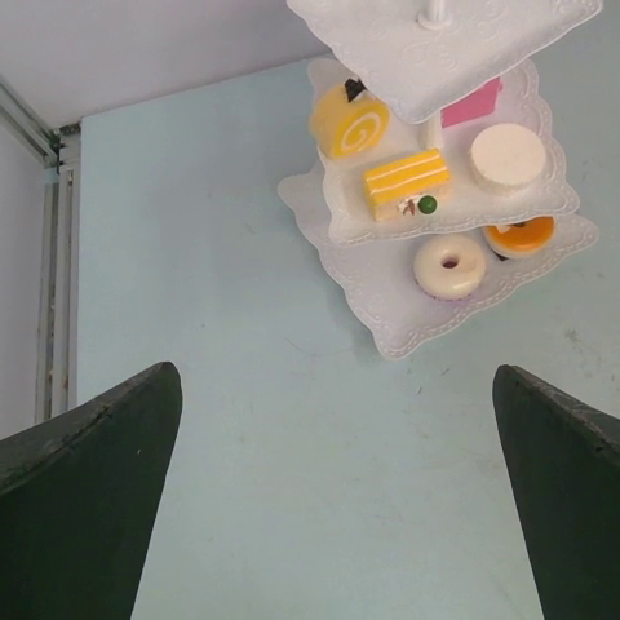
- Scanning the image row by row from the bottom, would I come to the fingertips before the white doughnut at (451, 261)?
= yes
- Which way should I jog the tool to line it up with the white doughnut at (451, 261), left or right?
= right
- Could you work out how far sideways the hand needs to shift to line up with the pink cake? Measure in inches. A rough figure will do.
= right: 5
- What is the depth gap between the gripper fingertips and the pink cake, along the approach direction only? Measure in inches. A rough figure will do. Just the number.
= 14
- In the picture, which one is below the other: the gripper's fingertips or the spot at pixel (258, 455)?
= the spot at pixel (258, 455)
